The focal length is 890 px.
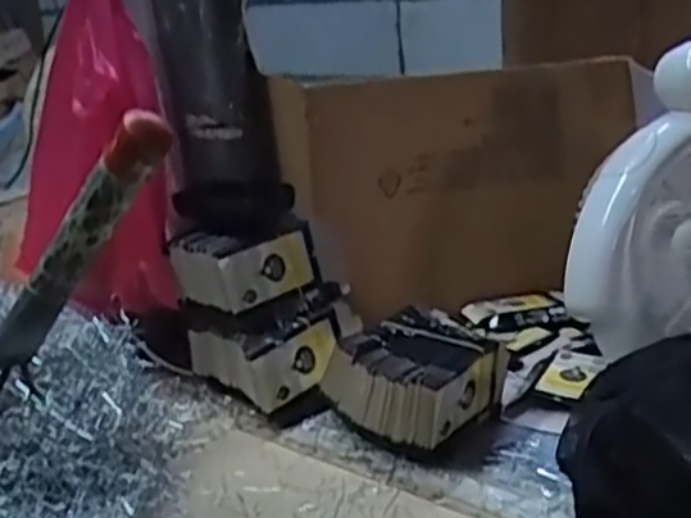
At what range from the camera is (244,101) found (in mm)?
843

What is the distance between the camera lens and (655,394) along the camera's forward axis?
55.2 cm

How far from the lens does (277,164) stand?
0.863 meters

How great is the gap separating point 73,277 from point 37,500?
15.4 cm

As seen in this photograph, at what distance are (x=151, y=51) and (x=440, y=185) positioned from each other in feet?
0.969

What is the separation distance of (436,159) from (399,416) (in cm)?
30.3

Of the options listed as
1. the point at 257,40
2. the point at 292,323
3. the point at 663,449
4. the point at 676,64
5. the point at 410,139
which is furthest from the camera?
the point at 257,40

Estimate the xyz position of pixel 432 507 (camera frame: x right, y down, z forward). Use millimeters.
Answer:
(57, 163, 582)

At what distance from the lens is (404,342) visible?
684 millimetres

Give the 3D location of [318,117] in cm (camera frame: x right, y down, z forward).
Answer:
(-2.5, -13.4, 84.3)

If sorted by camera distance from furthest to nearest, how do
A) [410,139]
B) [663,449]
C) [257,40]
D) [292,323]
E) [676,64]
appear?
[257,40]
[410,139]
[292,323]
[676,64]
[663,449]

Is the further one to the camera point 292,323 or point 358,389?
point 292,323

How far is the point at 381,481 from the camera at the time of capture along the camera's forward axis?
62.6 cm

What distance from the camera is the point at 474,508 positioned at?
1.907ft

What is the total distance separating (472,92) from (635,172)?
0.598ft

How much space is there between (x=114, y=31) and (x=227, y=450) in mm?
359

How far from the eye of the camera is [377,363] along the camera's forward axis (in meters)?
0.652

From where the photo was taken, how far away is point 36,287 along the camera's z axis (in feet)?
1.641

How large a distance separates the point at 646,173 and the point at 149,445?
423 mm

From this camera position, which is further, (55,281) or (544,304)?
(544,304)

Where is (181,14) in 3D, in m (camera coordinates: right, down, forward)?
(-0.146, -0.217, 0.795)

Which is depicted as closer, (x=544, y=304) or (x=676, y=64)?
(x=676, y=64)

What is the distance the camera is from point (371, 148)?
0.858m
